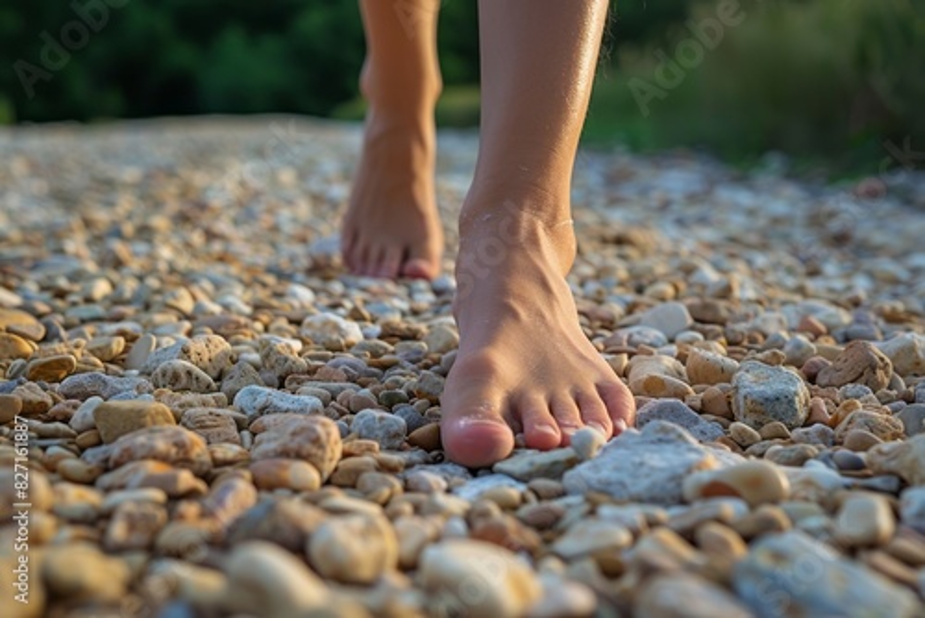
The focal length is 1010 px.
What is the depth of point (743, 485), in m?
0.371
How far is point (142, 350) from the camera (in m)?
0.565
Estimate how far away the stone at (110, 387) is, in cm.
50.0
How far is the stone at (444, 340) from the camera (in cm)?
60.2
